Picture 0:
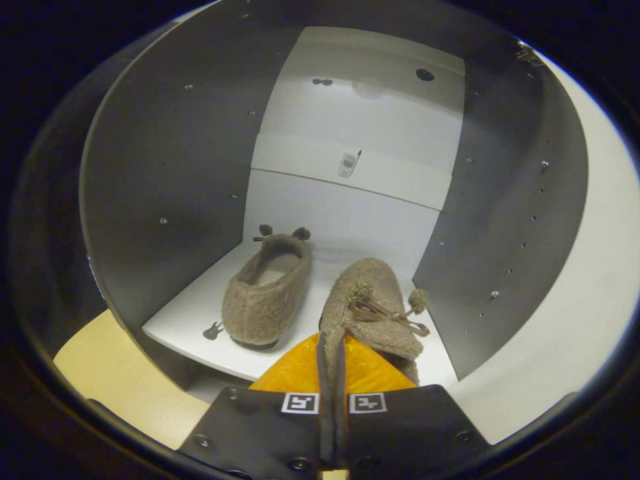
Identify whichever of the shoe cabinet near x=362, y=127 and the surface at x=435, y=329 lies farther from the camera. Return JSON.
{"estimate": "shoe cabinet near x=362, y=127"}
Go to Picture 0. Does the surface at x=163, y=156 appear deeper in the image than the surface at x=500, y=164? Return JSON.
{"estimate": false}
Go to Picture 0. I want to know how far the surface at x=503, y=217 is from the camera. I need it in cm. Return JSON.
{"estimate_cm": 16.8}
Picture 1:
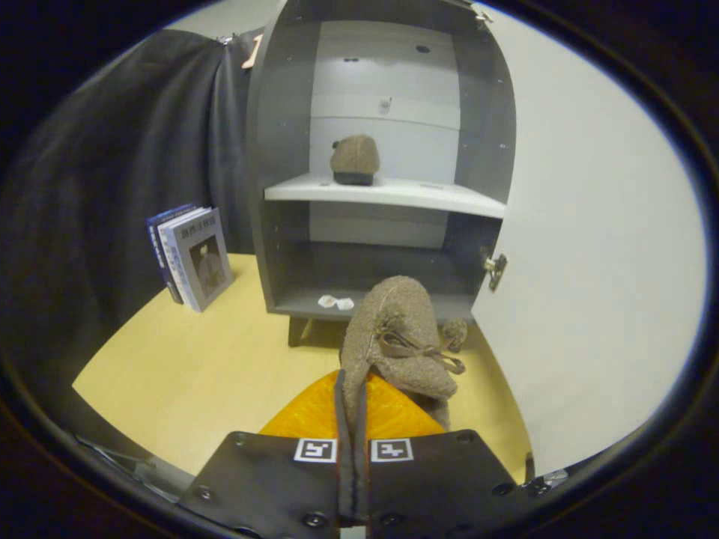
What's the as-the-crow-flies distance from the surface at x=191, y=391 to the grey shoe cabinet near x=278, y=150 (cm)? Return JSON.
{"estimate_cm": 47.8}
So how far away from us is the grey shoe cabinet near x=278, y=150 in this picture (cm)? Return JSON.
{"estimate_cm": 31.1}
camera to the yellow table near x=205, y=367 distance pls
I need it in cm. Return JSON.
{"estimate_cm": 35.8}
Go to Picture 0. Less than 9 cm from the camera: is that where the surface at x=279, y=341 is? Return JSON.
{"estimate": false}
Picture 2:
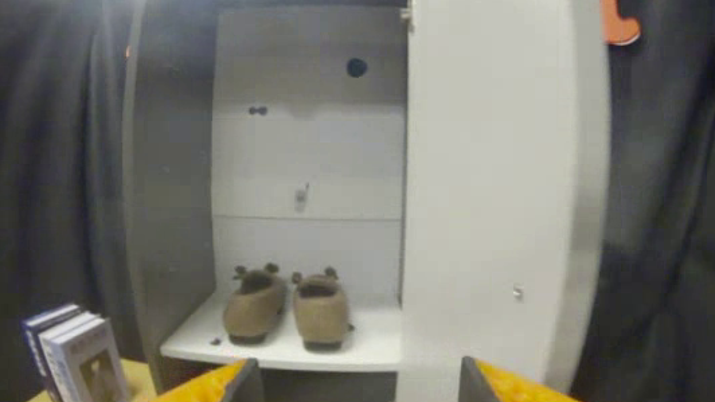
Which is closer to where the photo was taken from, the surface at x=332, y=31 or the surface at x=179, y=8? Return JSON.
{"estimate": "surface at x=179, y=8"}
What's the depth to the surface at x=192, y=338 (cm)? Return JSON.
{"estimate_cm": 56.1}
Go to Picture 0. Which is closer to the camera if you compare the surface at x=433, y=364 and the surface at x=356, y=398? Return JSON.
{"estimate": "surface at x=356, y=398"}
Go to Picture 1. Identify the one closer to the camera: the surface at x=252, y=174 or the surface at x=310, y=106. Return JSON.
{"estimate": "surface at x=252, y=174"}
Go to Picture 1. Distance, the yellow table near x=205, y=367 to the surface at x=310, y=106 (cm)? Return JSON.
{"estimate_cm": 65.3}
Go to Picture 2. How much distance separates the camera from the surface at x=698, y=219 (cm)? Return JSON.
{"estimate_cm": 76.9}
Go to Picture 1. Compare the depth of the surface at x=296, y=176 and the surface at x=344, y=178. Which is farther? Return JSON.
{"estimate": "surface at x=296, y=176"}
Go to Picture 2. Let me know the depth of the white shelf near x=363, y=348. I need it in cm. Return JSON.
{"estimate_cm": 56.0}
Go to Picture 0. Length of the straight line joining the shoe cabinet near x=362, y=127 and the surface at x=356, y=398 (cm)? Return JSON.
{"estimate_cm": 38.2}
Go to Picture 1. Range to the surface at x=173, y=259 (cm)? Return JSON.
{"estimate_cm": 43.0}
